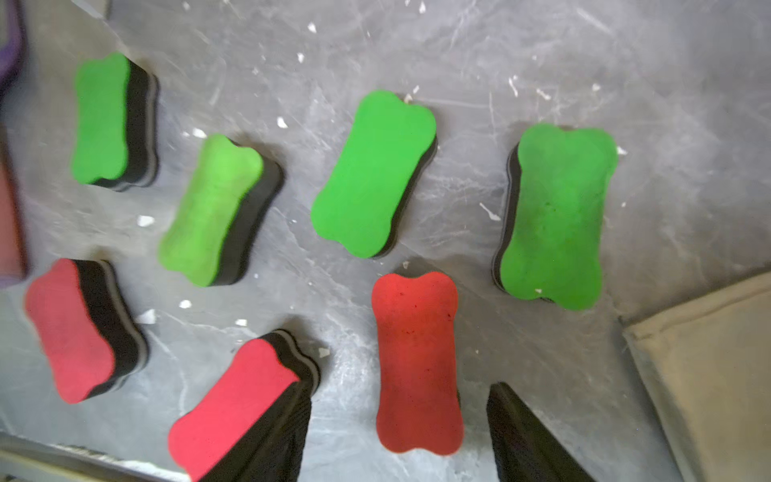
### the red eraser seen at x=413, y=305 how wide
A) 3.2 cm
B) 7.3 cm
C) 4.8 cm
A

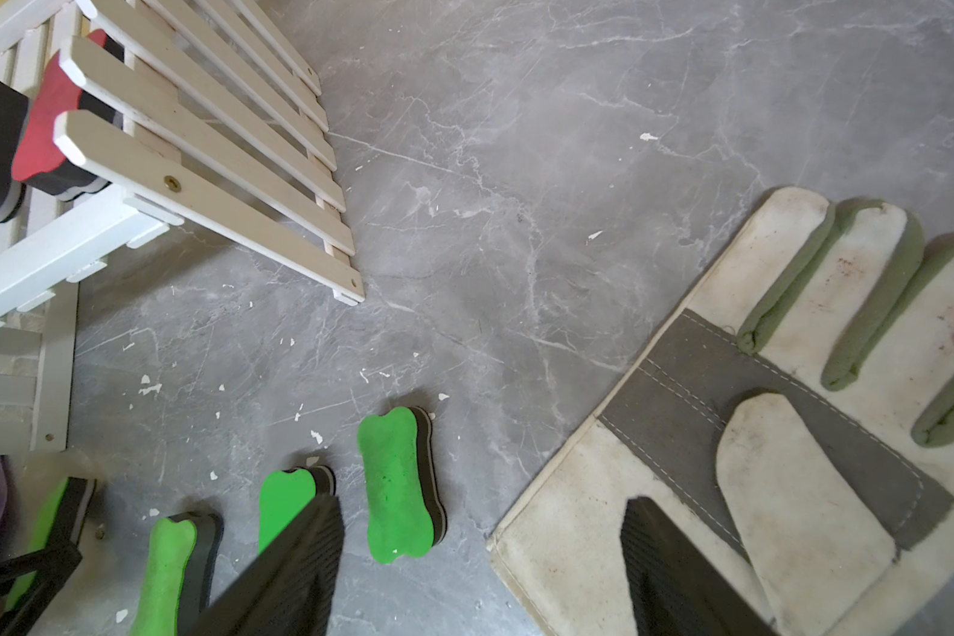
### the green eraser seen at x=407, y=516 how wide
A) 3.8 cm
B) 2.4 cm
A

